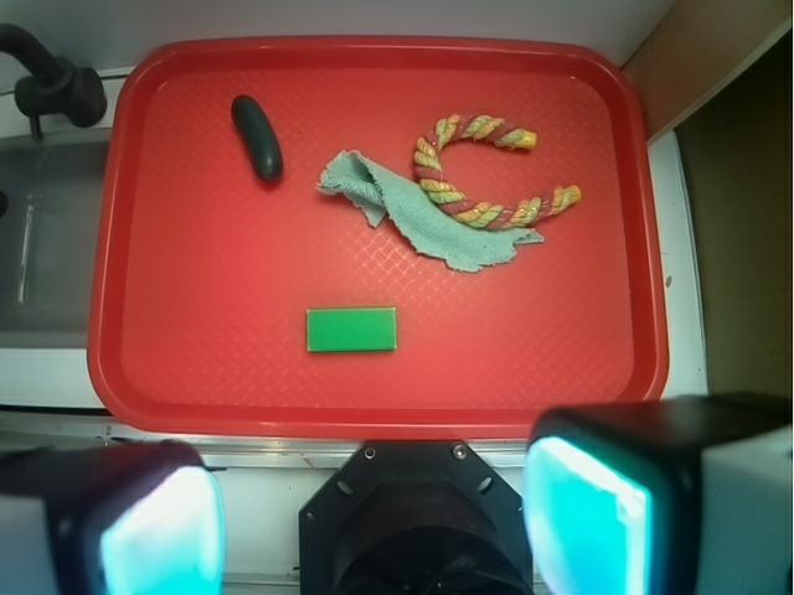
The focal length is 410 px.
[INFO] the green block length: 2.3 in
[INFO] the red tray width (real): 15.6 in
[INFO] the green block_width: 1.1 in
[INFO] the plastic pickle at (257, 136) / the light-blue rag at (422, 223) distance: 5.2 in
